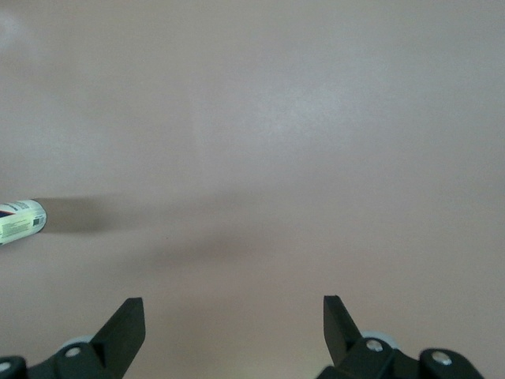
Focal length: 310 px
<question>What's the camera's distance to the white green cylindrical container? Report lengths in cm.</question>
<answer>55.7 centimeters.</answer>
